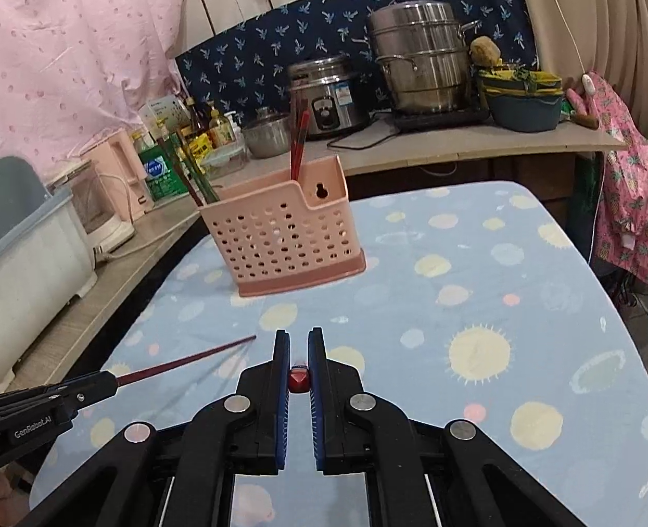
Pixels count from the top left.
Which is further off, the surface at (562,371) or the surface at (127,96)?
The surface at (127,96).
Say the depth of the surface at (352,108). A rough figure will do.
Roughly 36 inches.
In this image, which is closer: the surface at (300,493) or the surface at (453,124)?
The surface at (300,493).
Tell me by how much the surface at (353,109) is farther from the camera than the surface at (239,259). A rough figure will do.
Roughly 20 inches.
Q: distance between the surface at (353,109) and the surface at (127,96)? A rough figure will do.
Roughly 33 inches.
Measure the surface at (562,371) to the surface at (453,124), straight line. A rough figure will do.
Roughly 30 inches.
distance from the surface at (300,493) to the surface at (239,259)? A rough figure will do.
Roughly 12 inches.
